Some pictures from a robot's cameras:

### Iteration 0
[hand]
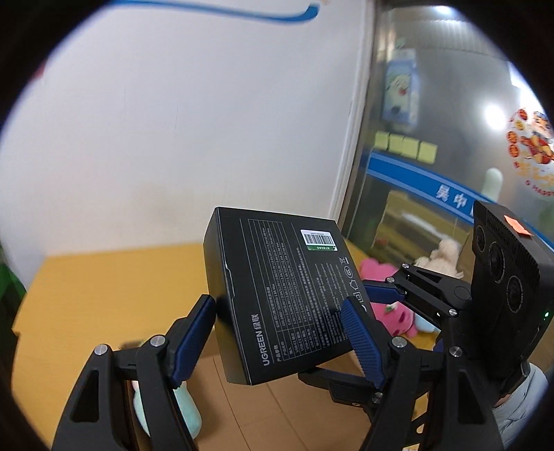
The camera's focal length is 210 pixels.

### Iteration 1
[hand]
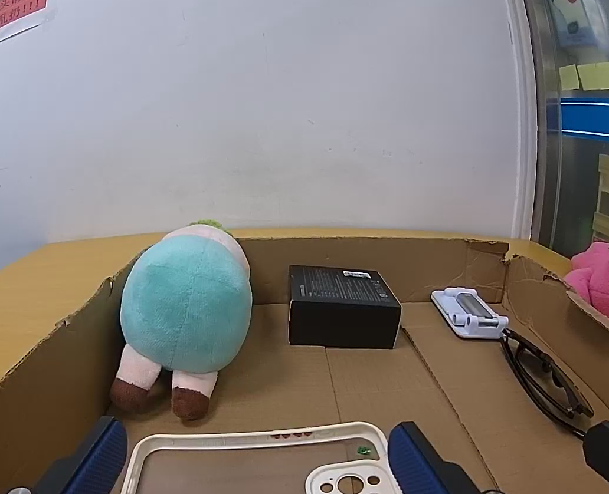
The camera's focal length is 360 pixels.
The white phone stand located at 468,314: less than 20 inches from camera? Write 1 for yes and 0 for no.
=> 1
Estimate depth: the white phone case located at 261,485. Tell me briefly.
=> Estimated at 6.4 inches.
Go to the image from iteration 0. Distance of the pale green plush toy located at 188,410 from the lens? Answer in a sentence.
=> I'd estimate 8.2 inches.
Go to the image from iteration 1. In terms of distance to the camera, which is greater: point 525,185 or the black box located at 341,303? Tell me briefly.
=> Point 525,185, I'd say.
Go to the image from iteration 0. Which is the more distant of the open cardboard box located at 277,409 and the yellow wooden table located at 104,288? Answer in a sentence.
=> The yellow wooden table is further.
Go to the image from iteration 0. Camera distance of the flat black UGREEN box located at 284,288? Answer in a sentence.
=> Its depth is about 4.3 inches.
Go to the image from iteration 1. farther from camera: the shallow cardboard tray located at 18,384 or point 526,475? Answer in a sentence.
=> I think point 526,475.
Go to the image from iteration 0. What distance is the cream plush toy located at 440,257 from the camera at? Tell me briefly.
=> Approximately 22.0 inches.
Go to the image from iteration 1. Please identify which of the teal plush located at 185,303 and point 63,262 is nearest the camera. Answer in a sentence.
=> The closer one is the teal plush located at 185,303.
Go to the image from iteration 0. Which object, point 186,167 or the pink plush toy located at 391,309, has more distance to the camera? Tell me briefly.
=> point 186,167
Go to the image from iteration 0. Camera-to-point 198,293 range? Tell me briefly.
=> Around 21.3 inches.
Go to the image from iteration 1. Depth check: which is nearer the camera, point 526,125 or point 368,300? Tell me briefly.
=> Closer: point 368,300
